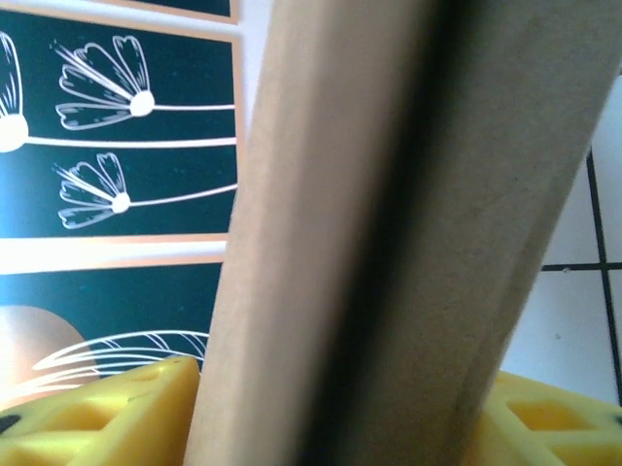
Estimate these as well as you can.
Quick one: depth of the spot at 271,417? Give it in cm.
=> 6.0 cm
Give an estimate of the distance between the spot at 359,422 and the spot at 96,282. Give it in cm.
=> 53.7 cm
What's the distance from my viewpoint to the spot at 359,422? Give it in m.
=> 0.060 m
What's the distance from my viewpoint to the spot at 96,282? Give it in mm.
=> 510 mm
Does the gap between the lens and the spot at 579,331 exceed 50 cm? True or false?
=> false
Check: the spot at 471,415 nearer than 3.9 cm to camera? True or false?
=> false
